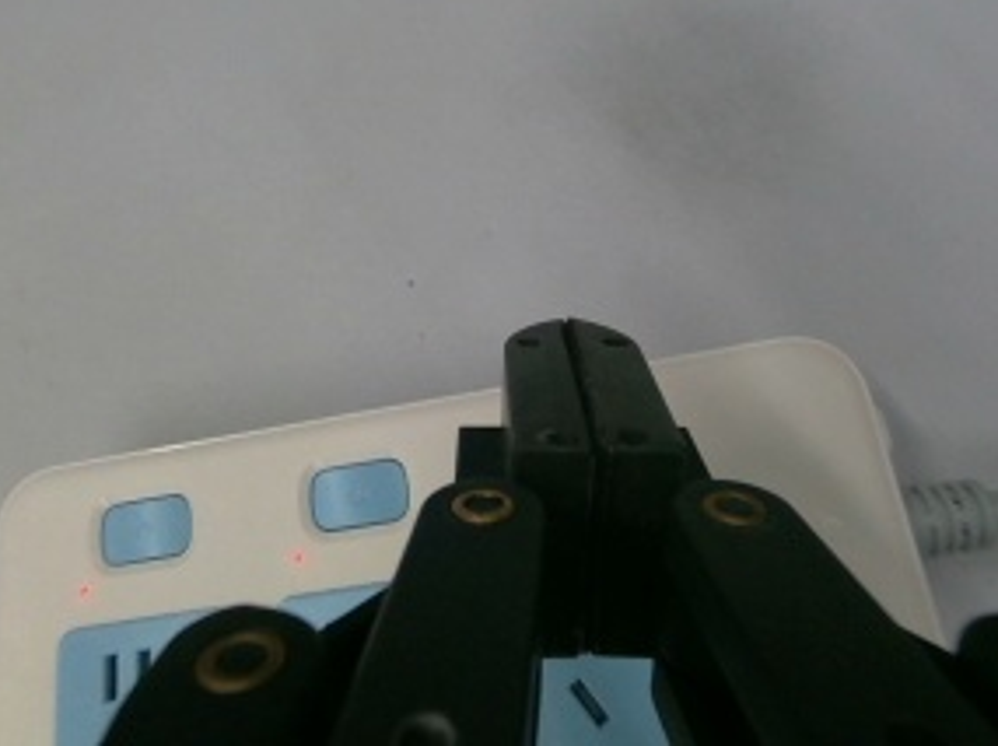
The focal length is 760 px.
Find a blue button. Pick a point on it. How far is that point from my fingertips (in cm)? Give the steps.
Where the fingertips would meet: pixel (545, 369), depth ≈ 11.2 cm
Blue button: pixel (358, 492), depth ≈ 13.9 cm
Forward = object depth - fingertip depth = 13.9 - 11.2 = 2.7 cm
Right of the fingertips ≈ -3.2 cm
Down from the fingertips ≈ 2.4 cm
Distance = √(forward² + right² + down²) = √(2.7² + (-3.2)² + 2.4²) = 4.8 cm
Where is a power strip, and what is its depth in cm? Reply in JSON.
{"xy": [260, 516], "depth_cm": 14.0}
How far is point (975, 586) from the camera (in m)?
0.14
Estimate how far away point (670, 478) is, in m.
0.07
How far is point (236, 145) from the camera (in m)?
0.20
